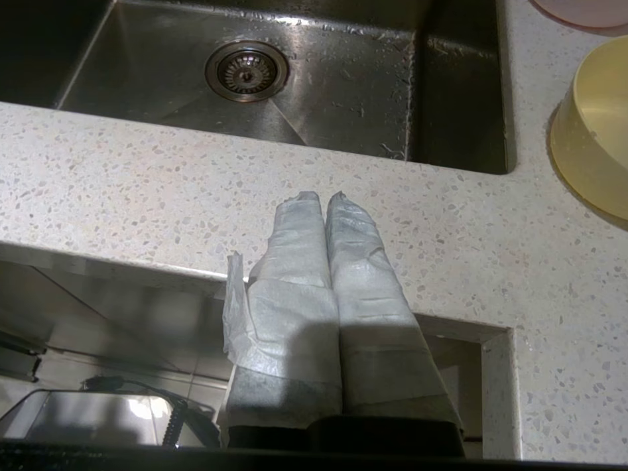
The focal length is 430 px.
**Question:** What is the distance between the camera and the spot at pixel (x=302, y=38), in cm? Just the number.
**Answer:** 58.8

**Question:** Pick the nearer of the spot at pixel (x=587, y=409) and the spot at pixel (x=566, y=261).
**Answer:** spot at pixel (x=587, y=409)

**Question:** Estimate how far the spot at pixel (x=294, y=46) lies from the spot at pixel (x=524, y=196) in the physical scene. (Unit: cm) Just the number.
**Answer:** 42.9

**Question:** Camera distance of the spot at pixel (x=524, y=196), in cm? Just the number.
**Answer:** 25.5

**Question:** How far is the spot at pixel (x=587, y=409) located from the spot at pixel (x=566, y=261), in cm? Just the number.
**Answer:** 7.5

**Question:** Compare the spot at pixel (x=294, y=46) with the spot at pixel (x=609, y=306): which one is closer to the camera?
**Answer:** spot at pixel (x=609, y=306)

